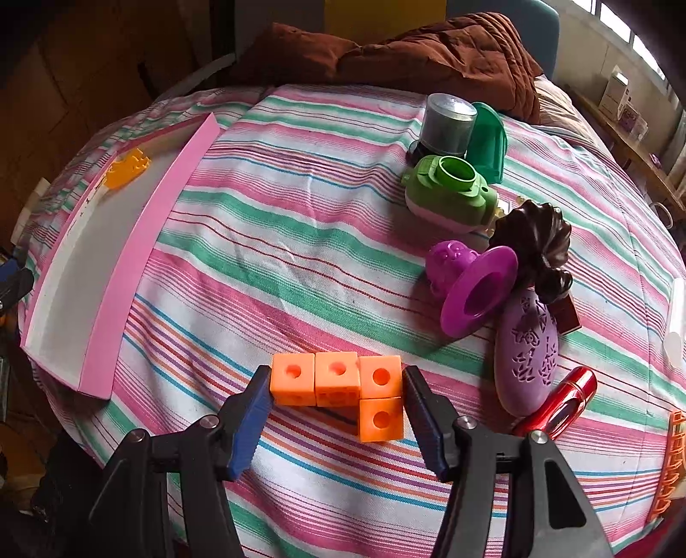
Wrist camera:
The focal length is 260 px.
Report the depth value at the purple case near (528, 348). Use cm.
About 10.9 cm
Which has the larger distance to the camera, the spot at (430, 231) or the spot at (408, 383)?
The spot at (430, 231)
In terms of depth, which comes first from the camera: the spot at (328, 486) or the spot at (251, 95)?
The spot at (328, 486)
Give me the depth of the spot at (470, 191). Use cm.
About 14.5 cm
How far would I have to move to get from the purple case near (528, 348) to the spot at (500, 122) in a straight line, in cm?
About 18.6 cm
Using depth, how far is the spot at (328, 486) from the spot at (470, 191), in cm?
About 19.1 cm
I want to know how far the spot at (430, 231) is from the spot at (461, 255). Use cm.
About 5.1 cm
